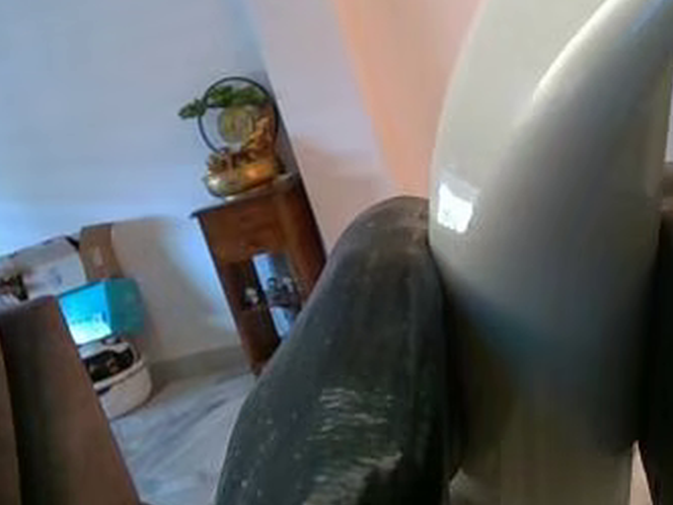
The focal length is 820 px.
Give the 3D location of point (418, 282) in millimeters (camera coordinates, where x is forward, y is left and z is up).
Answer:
(71, -7, -3)

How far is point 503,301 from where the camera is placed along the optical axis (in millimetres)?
71

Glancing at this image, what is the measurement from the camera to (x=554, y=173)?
64 millimetres

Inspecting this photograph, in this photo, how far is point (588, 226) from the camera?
0.219 feet

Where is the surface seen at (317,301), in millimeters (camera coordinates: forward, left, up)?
(77, 2, -4)

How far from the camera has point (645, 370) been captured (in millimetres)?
77

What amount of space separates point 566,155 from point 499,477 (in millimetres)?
40

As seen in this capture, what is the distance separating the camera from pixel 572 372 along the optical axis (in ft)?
0.247

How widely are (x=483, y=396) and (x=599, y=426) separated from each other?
1.2 centimetres

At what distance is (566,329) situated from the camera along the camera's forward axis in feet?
0.237

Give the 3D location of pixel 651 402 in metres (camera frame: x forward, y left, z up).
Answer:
(0.070, -0.027, -0.013)

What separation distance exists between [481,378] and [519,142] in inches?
0.97

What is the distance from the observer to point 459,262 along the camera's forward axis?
7.2cm

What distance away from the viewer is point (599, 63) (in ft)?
0.194

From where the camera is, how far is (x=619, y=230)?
0.222 ft
